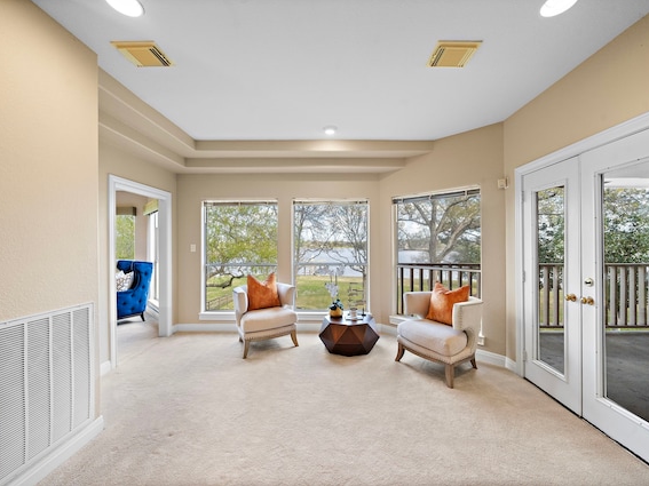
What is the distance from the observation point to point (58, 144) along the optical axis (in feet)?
6.11

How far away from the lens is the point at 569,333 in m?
2.29

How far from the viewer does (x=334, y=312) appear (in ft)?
12.0

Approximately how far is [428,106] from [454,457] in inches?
112

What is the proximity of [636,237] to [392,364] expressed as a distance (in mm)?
2299

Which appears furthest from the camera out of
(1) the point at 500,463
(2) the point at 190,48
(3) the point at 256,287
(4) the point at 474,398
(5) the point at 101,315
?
(3) the point at 256,287

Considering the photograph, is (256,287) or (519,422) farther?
(256,287)

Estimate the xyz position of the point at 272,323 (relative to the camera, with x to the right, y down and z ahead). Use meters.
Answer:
(-0.60, 0.96, 3.56)

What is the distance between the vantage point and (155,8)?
5.62 feet

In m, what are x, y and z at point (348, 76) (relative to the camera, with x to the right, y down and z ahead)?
(0.19, -1.31, 2.32)

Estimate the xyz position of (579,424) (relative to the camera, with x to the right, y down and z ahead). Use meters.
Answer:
(1.85, 1.31, 2.08)

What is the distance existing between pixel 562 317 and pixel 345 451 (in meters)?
2.05

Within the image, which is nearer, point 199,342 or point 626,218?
point 626,218

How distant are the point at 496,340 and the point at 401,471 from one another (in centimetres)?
208

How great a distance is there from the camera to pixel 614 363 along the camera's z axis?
197 centimetres

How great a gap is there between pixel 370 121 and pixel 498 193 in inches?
63.2

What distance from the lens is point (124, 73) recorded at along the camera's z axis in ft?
7.83

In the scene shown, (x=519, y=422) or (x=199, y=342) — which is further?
(x=199, y=342)

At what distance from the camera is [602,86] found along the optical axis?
6.49ft

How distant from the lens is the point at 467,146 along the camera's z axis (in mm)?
3429

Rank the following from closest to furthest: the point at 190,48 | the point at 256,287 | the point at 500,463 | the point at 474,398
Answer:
the point at 500,463
the point at 190,48
the point at 474,398
the point at 256,287

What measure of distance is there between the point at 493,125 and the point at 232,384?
3.79 m

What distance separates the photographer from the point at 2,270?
1576mm
